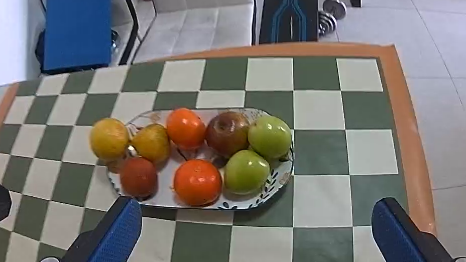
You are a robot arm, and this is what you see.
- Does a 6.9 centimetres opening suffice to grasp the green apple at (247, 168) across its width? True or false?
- True.
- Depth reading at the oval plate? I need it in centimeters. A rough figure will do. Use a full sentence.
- The oval plate is at a depth of 40 centimetres.
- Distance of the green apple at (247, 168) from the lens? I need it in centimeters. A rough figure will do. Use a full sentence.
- In this image, the depth of the green apple at (247, 168) is roughly 38 centimetres.
